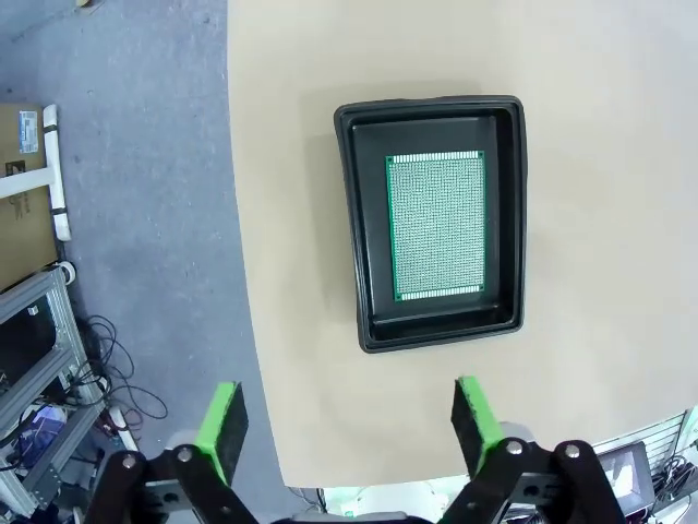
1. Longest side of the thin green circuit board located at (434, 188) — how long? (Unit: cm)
12.0 centimeters.
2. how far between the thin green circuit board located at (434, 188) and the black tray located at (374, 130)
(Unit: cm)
6.5 centimeters.
